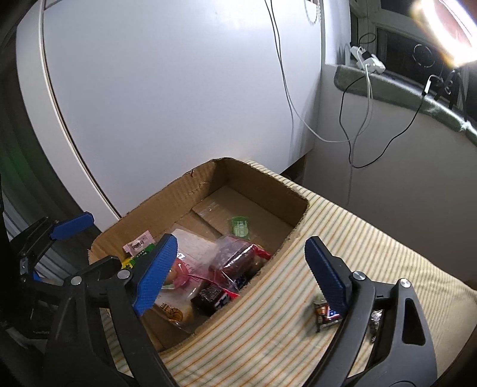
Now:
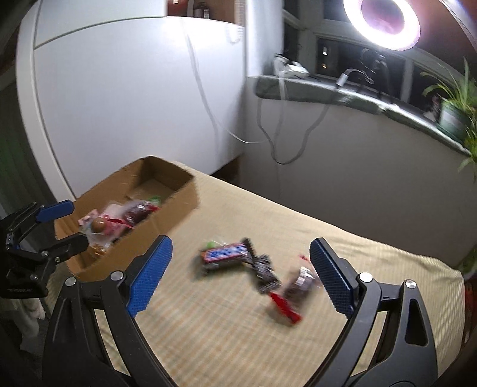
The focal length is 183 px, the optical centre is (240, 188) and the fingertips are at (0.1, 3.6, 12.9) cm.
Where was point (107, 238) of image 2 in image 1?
[180, 293]
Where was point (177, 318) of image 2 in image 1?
[284, 382]
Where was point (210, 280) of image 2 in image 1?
[324, 336]
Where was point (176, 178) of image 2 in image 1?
[272, 194]
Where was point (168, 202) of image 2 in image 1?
[283, 247]
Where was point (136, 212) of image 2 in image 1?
[237, 266]
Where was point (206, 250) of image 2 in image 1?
[323, 304]
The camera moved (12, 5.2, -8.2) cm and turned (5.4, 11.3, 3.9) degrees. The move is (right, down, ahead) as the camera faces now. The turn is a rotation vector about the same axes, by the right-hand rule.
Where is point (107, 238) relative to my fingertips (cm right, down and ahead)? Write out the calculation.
Match in image 1: (180, 293)
Lens distortion: noticeable, but triangulation still works here
Corrected for the turn = (180, 293) rotated by (-5.4, -11.3, -3.9) degrees = (140, 334)
Disparity in y = 334 - 238 = 96 px
Pixels from centre = 334 - 188 = 146 px
Depth = (focal length · move down - pixels from centre · move ahead) / disparity = (183 · 5.2 - 146 · (-8.2)) / 96 = (951.6 - (-1197.2)) / 96 = 2148.8 / 96 = 22.4 cm
Right of the camera ≈ -20.9 cm
Down from the camera ≈ 7.9 cm
Offset = (right, down, depth) - fingertips = (-20.9, 7.9, 22.4) - (0.1, 3.6, 12.9) = (-21.0, 4.3, 9.5) cm
Would closing now pinch that exact spot? no
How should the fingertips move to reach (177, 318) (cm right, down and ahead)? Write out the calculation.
Match in image 1: (284, 382)
Lens distortion: too large to triangulate
Depth by eye ≈ 17.4 cm
Right of the camera ≈ -7.8 cm
Down from the camera ≈ 16.2 cm
Offset = (right, down, depth) - fingertips = (-7.8, 16.2, 17.4) - (0.1, 3.6, 12.9) = (-7.9, 12.6, 4.5) cm
Would closing now pinch that exact spot? no
